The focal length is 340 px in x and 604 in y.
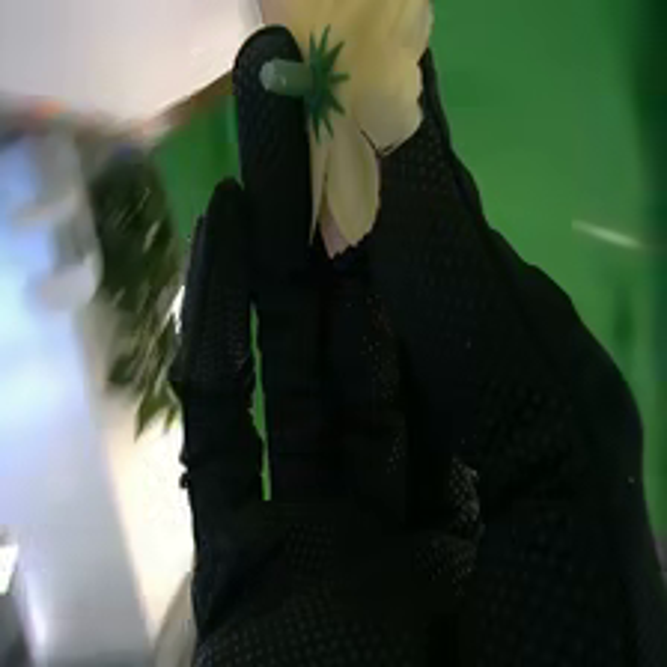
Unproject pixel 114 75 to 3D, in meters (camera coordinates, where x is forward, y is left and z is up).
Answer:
(0.232, 0.155, 0.100)

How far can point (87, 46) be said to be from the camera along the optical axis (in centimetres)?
20.1

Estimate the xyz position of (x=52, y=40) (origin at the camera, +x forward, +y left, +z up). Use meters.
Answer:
(0.185, 0.158, 0.091)

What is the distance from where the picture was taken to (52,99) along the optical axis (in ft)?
0.728

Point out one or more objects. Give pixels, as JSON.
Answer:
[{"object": "pale yellow flower", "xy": [355, 165]}]

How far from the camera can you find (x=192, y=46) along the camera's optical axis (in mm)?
240

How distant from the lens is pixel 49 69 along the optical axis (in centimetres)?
20.1

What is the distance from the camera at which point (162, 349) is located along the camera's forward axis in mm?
2432

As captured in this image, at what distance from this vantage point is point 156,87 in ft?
0.857

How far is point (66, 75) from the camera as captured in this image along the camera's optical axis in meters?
0.211

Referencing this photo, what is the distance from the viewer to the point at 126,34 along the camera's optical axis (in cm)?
20.9
